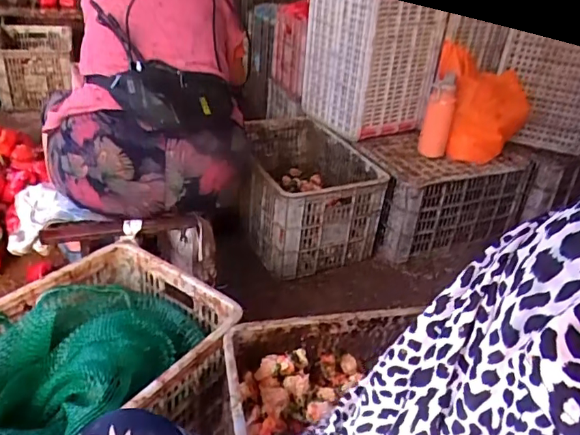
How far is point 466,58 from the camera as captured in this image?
1565 millimetres

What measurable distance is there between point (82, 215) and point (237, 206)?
1.729 ft

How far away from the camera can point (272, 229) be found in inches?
56.38

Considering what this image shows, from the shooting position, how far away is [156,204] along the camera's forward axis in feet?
3.500

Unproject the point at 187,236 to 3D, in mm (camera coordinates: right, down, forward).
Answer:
(-235, 45, 1175)

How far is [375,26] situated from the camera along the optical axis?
1.551 meters

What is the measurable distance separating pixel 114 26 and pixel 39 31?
5.031 feet

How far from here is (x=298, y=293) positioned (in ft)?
4.912

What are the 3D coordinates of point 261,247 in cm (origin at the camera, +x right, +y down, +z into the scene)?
(-8.4, 8.8, 151.3)

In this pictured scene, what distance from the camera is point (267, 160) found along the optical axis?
1721mm

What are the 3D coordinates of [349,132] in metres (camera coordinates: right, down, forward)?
(0.194, -0.276, 1.662)

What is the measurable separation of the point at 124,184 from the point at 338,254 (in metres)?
0.706

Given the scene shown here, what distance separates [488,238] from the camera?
5.469 ft

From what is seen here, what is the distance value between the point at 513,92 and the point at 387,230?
59.7cm

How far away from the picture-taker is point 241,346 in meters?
0.905

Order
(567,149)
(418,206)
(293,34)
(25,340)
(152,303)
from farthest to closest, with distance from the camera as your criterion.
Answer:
(293,34)
(567,149)
(418,206)
(152,303)
(25,340)

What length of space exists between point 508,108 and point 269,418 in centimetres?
123.4

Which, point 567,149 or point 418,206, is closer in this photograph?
point 418,206

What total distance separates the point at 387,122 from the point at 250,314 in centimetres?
78.3

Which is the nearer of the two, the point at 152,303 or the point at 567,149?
the point at 152,303

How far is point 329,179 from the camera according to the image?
169.9cm

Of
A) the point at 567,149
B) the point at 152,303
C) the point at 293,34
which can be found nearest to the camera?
the point at 152,303

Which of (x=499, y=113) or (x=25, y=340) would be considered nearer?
(x=25, y=340)
